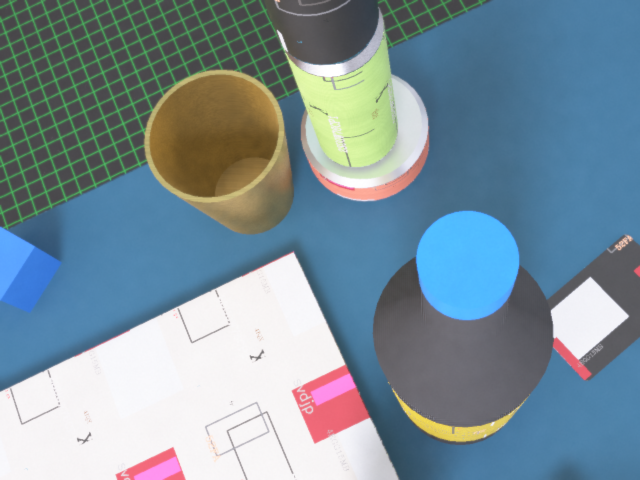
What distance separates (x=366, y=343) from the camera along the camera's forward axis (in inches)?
21.71

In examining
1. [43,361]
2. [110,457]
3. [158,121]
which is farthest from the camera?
[43,361]

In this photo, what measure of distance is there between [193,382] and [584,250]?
0.267 metres

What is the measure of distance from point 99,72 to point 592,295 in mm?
1273

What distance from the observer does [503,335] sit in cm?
31.0

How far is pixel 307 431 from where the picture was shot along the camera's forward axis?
0.528m

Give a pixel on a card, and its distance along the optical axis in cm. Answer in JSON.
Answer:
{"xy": [599, 309], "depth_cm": 53.5}

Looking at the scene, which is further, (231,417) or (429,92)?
(429,92)

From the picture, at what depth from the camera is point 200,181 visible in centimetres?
56.9

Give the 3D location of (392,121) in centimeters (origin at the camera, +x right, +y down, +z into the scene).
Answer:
(4.4, -7.2, 51.7)

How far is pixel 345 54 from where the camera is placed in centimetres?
41.2

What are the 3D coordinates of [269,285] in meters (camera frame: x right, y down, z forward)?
(-0.033, 0.030, 0.558)

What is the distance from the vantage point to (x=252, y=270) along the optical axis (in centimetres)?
57.7

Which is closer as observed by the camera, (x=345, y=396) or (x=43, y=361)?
(x=345, y=396)

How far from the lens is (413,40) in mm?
609

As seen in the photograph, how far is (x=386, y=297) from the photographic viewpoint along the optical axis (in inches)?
14.09

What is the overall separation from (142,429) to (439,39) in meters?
0.338

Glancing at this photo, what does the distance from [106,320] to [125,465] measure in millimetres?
101
